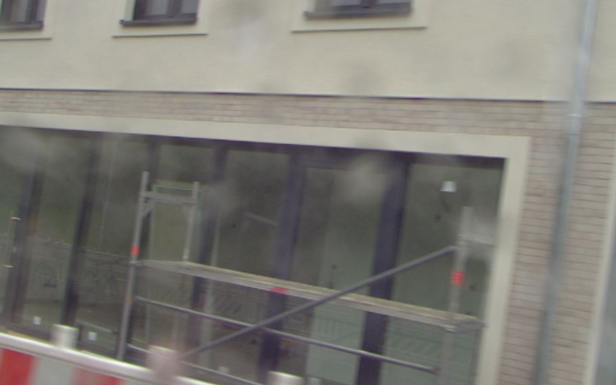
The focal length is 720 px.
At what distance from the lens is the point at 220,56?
25.4ft

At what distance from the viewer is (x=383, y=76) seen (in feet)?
22.2

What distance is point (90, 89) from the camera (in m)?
8.64

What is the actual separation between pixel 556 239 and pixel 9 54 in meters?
7.31

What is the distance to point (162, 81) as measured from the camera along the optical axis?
8097 millimetres

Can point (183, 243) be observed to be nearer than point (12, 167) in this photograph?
Yes

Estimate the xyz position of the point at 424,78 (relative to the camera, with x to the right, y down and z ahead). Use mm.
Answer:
(1036, -984, 6564)

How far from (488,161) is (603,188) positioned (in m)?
0.98

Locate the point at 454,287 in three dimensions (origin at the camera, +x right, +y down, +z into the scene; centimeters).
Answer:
(177, 111, 870)

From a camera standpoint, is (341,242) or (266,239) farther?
(266,239)

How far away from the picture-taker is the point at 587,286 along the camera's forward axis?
18.5 feet

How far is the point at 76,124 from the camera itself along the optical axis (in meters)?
8.66

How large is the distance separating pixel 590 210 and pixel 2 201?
898cm

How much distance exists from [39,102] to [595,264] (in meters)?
6.79

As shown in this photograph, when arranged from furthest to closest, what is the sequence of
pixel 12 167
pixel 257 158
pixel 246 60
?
1. pixel 12 167
2. pixel 257 158
3. pixel 246 60

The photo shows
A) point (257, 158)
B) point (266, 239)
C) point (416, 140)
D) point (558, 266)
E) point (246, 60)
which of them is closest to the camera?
point (558, 266)

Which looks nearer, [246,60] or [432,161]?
[432,161]

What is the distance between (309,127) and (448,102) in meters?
1.38

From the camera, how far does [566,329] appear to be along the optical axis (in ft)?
18.6

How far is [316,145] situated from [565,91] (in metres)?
2.28

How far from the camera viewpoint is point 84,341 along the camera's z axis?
8.45m

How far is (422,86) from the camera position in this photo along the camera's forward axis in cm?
657

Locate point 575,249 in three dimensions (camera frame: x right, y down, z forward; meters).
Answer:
(2.11, 0.44, 5.73)
